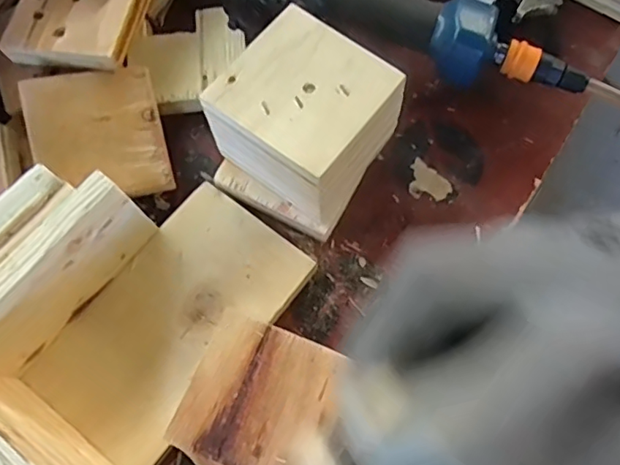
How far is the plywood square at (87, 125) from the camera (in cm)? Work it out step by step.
Edge pixels: (26, 134), (164, 135)
True size ~ 9.7 cm
Size in the image = sqrt((164 - 26)**2 + (135 - 134)**2) = 138 px
Focal length ~ 550 px
Depth = focal length * true size / size in the image = 550 * 9.7 / 138 = 38.7 cm
